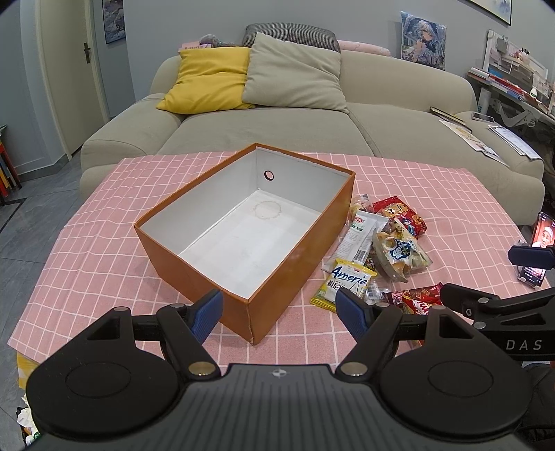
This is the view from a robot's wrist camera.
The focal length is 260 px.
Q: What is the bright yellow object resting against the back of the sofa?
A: A cushion
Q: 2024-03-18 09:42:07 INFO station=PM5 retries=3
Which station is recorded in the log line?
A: PM5
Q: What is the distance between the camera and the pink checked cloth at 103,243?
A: around 0.446m
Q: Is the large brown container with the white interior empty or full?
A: Empty
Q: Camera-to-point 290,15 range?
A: around 1.060m
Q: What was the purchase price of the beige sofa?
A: The price of the sofa cannot be determined from the photo.
